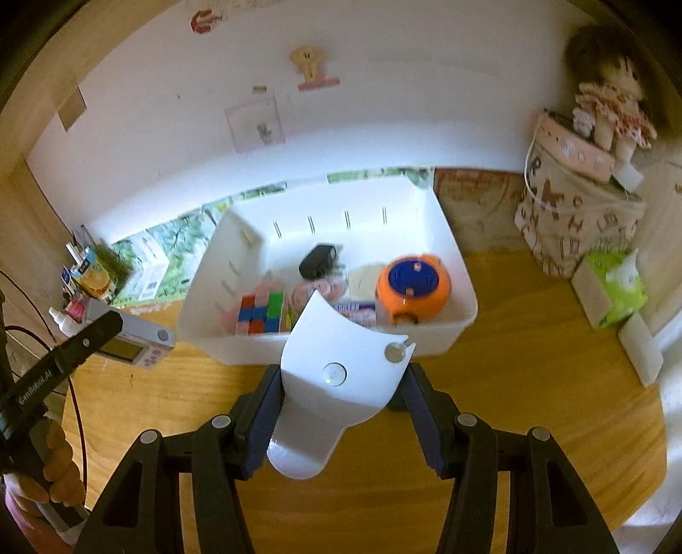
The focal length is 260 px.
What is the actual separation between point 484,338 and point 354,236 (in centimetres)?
24.5

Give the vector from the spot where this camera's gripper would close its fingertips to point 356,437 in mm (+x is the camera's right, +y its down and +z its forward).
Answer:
(11, 104, 115)

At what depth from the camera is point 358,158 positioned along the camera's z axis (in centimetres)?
32.4

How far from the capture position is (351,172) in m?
0.340

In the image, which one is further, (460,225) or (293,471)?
(460,225)

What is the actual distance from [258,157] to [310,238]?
15.8cm

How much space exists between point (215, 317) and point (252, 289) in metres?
0.076

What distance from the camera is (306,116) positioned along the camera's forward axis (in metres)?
0.271

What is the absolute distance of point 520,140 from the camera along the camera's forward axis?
270 mm

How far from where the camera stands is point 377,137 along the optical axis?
29.6 cm

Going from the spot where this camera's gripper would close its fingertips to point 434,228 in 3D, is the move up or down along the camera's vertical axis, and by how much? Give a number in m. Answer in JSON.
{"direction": "up", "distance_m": 0.131}

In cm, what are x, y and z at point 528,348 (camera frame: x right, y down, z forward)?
(22.6, 5.9, 26.4)

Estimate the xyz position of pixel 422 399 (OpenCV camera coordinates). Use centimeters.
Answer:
(2.7, 3.5, 8.5)

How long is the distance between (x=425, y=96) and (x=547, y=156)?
0.181 metres

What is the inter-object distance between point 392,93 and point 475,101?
11.3 cm

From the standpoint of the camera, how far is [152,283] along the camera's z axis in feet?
1.432

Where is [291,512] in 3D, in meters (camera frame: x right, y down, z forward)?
(-0.056, 0.219, 0.202)

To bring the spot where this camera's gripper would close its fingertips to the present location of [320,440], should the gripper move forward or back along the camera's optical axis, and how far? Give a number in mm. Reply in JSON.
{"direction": "back", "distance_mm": 31}

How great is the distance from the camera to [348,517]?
19.4 cm

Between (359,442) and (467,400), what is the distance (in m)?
0.122

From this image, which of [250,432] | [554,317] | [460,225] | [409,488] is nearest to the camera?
[250,432]

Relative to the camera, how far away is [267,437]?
0.081 meters

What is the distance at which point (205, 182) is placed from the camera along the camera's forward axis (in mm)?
334

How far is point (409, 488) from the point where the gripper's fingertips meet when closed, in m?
0.178

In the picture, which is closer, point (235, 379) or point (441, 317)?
point (441, 317)

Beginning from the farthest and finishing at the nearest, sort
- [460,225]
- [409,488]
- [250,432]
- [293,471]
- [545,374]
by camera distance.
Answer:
[460,225], [545,374], [409,488], [293,471], [250,432]

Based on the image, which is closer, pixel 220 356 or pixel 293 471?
pixel 293 471
